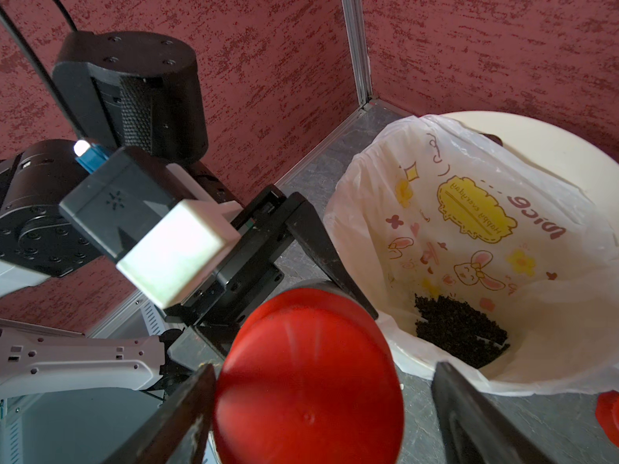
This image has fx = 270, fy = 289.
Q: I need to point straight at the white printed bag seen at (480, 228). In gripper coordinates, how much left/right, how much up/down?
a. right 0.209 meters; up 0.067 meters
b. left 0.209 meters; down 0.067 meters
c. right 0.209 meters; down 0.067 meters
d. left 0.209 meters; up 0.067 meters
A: c. right 0.209 meters; down 0.067 meters
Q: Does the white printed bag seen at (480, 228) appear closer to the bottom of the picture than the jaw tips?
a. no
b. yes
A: a. no
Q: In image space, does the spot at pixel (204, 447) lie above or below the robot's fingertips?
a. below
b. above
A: a. below
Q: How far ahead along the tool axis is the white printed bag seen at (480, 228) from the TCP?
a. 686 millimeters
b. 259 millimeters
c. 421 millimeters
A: b. 259 millimeters
